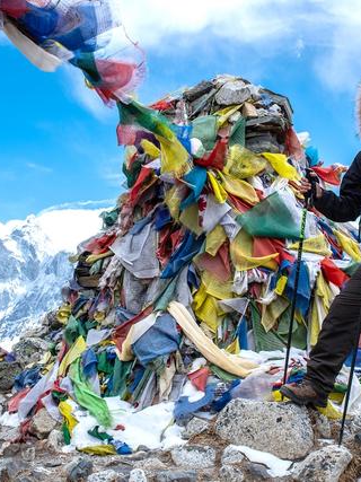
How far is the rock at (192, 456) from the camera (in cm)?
504.7
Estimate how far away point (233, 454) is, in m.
4.86
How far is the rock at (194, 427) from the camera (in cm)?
580.9
